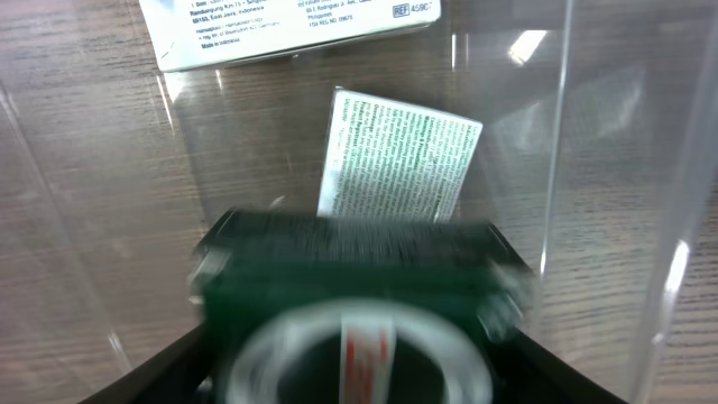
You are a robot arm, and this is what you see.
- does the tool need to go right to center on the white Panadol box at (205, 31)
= Nope.
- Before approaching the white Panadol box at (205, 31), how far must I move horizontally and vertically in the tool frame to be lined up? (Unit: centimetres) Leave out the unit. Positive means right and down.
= -4.0, -7.1
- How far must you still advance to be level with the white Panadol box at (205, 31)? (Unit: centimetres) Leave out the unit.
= 3.6
